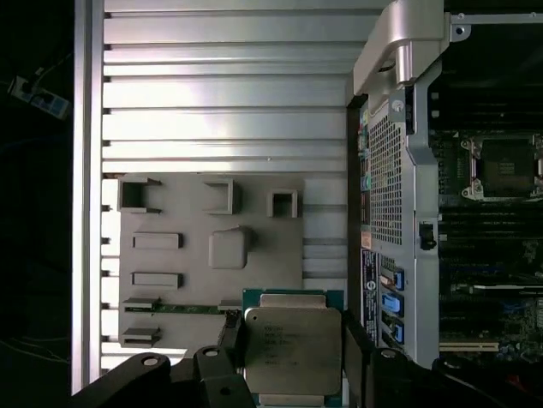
more distant of point [49, 46] / the cpu near [292, 348] ... point [49, 46]
foreground pick, point [14, 54] vs point [518, 84] ... point [518, 84]
point [86, 125] depth estimate ... 0.417 meters
sensor-to-point [328, 156] distance ... 0.407 meters
point [50, 318] range from camera ... 1.240 meters
